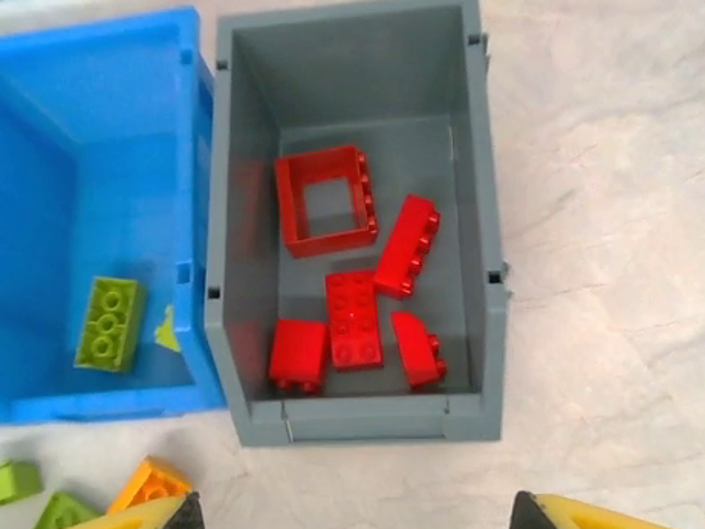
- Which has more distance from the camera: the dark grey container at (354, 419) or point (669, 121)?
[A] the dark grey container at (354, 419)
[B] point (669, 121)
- [B]
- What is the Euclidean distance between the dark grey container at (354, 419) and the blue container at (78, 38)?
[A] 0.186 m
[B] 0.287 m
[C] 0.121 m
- [B]
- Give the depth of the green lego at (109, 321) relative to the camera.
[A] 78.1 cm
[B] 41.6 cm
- [B]
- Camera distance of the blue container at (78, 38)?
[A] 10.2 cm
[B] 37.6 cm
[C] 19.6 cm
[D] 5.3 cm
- [B]
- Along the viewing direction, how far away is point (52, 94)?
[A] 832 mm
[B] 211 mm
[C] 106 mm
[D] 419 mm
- [D]
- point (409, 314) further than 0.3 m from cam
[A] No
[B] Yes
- [B]
